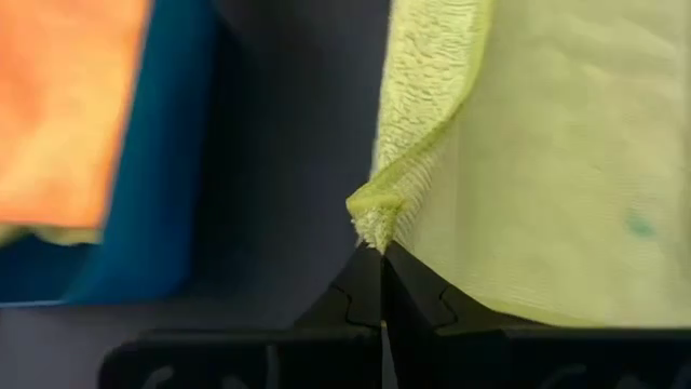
How far does the camera sit from the spot at pixel column 144, row 37?
[A] 31.2 cm
[B] 20.4 cm
[B]
What is the true 3D distance from the spot at pixel column 654, row 231 to the spot at pixel column 489, row 257?
[A] 7.3 cm
[B] 5.0 cm
[A]
Which one is closer to the lens, the spot at pixel column 654, row 231 or the spot at pixel column 353, row 145, in this image?
[A] the spot at pixel column 353, row 145
[B] the spot at pixel column 654, row 231
[B]
